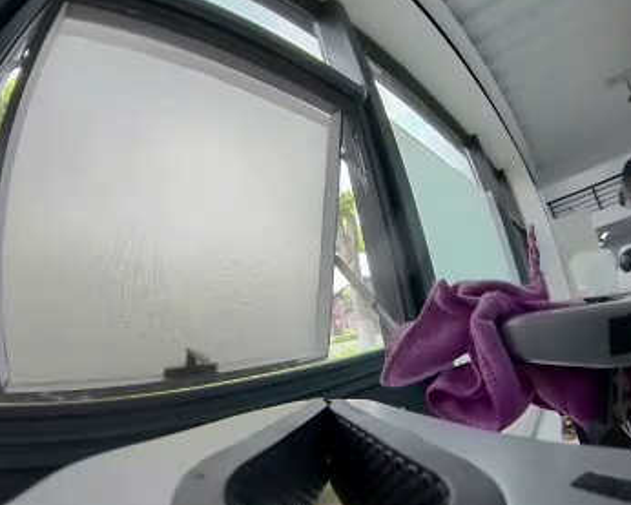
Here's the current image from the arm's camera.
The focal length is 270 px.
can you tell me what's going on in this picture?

a gripper is in front of a dark-framed window that's been pushed open, with a purple cloth held by another grey gripper on the right.

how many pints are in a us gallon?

there are 8 pints in a us gallon.

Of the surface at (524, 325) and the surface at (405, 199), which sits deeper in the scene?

The farther one is the surface at (405, 199).

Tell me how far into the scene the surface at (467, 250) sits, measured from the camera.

125.0 centimeters.

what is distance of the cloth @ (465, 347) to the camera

Around 14.5 centimeters.

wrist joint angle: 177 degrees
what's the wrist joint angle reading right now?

177 degrees

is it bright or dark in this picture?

bright, with daylight coming in

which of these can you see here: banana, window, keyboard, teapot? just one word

window

